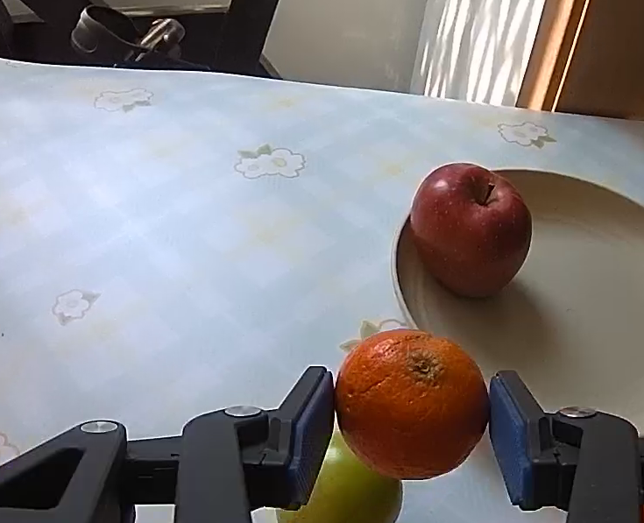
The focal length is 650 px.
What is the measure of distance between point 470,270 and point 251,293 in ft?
0.367

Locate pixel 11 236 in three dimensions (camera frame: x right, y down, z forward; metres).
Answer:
(-0.181, -0.012, 0.349)

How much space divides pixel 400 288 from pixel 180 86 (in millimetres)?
274

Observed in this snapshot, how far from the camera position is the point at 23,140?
0.420m

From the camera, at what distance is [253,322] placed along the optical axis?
12.71 inches

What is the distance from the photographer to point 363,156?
434mm

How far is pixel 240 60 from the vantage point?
2.786 ft

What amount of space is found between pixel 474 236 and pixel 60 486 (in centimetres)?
24.8

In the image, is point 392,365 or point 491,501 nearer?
point 392,365

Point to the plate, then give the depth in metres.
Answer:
[640,310], 0.339 metres

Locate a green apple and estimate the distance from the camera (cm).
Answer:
[346, 502], 21.6 cm

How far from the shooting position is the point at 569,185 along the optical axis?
387mm

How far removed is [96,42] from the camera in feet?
2.046

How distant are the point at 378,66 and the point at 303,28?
160 mm

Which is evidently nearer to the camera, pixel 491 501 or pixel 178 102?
pixel 491 501

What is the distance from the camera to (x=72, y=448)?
0.093 metres

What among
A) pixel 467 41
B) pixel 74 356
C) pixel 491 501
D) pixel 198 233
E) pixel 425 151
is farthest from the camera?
pixel 467 41

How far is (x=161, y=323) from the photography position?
316 mm

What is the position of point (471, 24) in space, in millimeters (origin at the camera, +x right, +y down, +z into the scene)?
(194, -314, 814)
